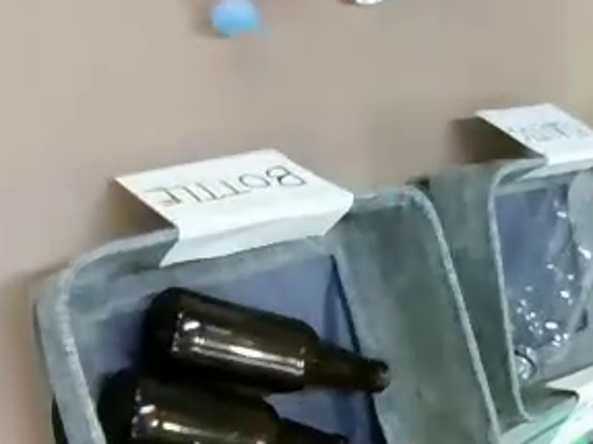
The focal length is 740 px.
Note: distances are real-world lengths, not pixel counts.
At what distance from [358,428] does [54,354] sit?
0.266m

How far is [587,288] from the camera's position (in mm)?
760

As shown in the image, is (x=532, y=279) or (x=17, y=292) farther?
(x=532, y=279)

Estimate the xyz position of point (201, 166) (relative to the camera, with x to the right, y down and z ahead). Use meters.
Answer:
(-0.064, -0.038, 0.497)

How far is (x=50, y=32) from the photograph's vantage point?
1.473 ft

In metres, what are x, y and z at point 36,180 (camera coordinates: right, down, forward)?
(-0.154, -0.027, 0.426)

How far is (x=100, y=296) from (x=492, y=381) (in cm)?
32.3

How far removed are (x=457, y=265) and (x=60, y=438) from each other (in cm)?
33.7

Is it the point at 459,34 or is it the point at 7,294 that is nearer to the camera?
the point at 7,294

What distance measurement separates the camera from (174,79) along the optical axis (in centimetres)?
50.2

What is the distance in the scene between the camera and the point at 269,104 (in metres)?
0.551

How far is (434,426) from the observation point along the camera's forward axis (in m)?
0.553

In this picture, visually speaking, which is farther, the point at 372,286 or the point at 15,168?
the point at 372,286

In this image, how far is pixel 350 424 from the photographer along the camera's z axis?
56.2 cm

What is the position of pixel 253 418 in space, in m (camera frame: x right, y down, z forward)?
(-0.029, 0.124, 0.464)

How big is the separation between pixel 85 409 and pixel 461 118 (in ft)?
1.519

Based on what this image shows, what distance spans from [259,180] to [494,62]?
15.26 inches

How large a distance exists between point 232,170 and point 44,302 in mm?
161

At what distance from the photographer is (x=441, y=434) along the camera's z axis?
1.804ft

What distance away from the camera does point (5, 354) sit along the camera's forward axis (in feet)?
1.330

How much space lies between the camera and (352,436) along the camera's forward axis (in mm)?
561
